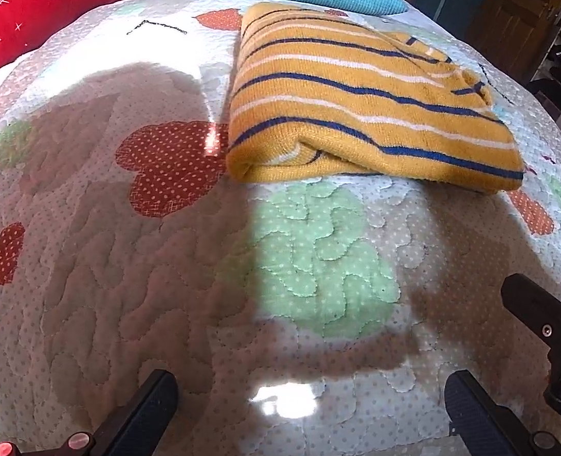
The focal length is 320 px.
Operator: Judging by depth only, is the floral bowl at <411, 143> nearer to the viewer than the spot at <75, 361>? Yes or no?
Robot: I can't see the floral bowl here.
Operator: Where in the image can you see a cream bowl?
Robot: There isn't a cream bowl in this view.
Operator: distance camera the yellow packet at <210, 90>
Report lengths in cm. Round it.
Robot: This image doesn't seem to have a yellow packet in it.
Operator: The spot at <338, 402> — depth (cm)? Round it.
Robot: 11 cm, roughly.
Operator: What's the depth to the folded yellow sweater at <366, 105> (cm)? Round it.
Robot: 17 cm or so.
